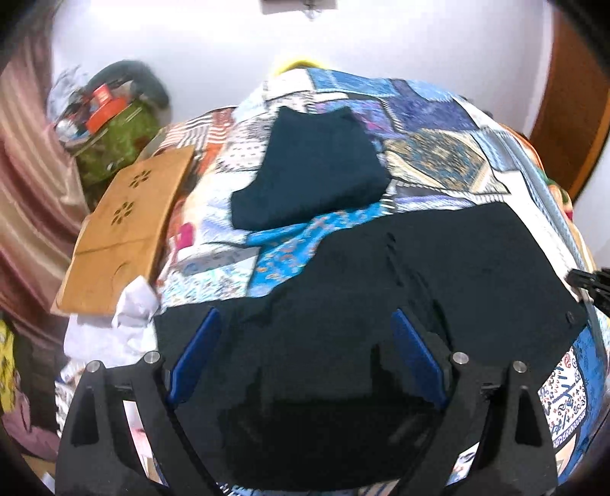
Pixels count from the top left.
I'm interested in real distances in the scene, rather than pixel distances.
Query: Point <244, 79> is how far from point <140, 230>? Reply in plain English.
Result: A string stretched from point <140, 230> to point <244, 79> would measure 1197 millimetres.
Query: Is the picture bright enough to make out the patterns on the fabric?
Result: Yes, the scene is well lit and the fabric patterns are easy to make out.
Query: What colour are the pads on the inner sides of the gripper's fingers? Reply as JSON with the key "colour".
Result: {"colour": "blue"}
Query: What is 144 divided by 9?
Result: 144 divided by 9 is 16.
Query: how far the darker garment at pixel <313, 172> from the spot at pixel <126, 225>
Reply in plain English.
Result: The 3D distance between the darker garment at pixel <313, 172> and the spot at pixel <126, 225> comes to 434 millimetres.
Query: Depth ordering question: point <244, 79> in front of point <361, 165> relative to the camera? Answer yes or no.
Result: no
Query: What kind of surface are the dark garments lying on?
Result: A bed with a patchwork-patterned cover
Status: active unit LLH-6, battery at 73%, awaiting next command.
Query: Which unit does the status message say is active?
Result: The active unit is LLH-6.
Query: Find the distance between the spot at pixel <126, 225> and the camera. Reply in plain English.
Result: From the viewpoint of this photo, the spot at pixel <126, 225> is 421 millimetres away.
